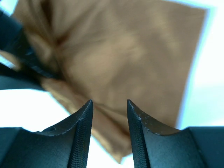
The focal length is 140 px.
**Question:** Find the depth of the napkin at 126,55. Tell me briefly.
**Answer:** The napkin at 126,55 sits 18.6 centimetres from the camera.

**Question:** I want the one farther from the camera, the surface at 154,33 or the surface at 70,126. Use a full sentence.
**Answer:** Of the pair the surface at 154,33 and the surface at 70,126, the one farther out is the surface at 154,33.

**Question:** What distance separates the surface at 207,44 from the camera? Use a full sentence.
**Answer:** By my estimate, the surface at 207,44 is 16.8 centimetres from the camera.

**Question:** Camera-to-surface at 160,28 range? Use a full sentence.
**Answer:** The image puts the surface at 160,28 at a depth of 17.4 centimetres.

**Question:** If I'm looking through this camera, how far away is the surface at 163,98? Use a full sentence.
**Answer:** From the viewpoint of this photo, the surface at 163,98 is 18.7 centimetres away.

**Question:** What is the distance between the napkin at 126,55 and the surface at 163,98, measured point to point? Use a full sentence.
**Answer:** The distance of the napkin at 126,55 from the surface at 163,98 is about 7.8 centimetres.

